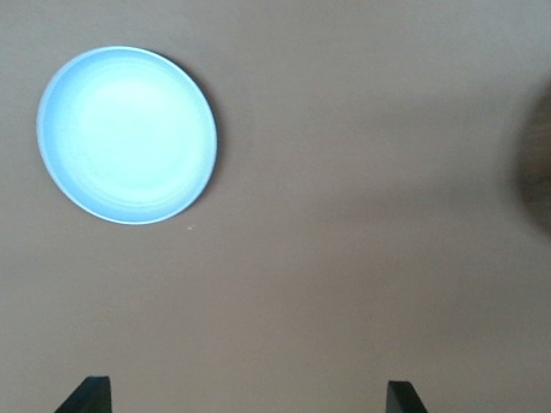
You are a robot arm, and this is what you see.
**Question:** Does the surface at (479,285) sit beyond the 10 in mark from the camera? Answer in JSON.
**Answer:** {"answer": true}

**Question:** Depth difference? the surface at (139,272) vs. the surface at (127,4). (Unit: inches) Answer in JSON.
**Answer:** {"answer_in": 3.1}

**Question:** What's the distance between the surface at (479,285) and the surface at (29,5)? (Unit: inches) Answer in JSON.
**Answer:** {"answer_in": 24.8}

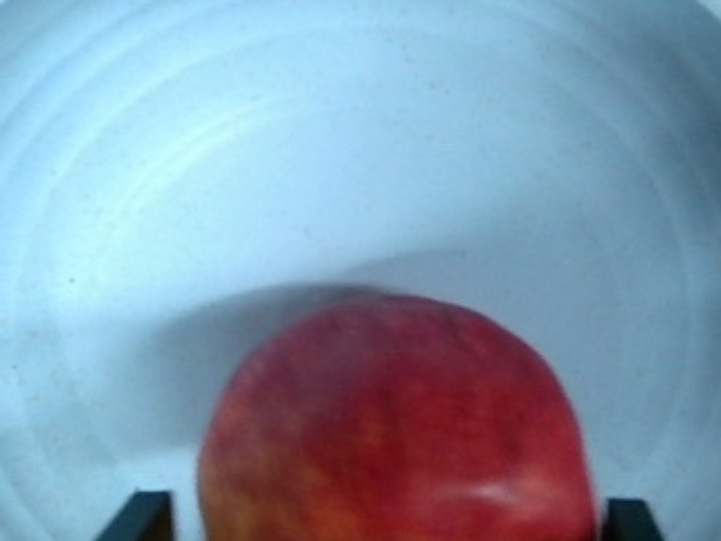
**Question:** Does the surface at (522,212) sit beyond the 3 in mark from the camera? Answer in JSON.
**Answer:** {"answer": true}

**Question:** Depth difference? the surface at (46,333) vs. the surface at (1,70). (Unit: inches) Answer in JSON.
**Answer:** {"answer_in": 1.2}

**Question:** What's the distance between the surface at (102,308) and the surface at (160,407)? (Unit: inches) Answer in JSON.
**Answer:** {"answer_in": 1.0}

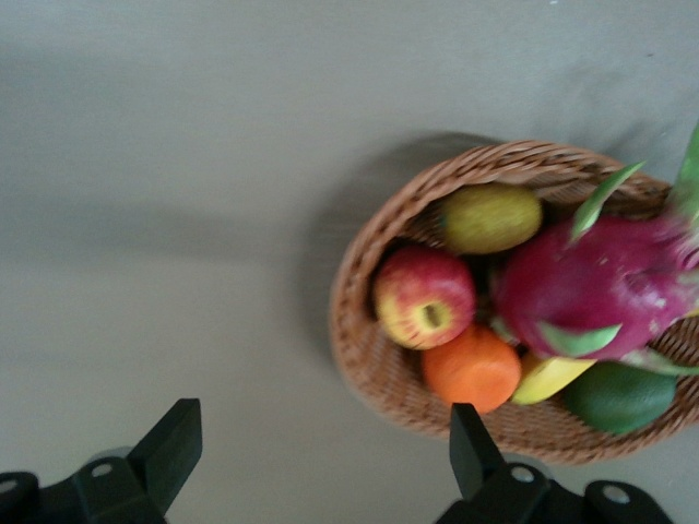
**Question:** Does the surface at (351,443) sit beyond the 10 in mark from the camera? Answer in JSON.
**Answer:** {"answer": true}

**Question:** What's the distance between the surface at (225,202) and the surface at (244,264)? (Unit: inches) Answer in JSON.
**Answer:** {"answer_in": 2.1}

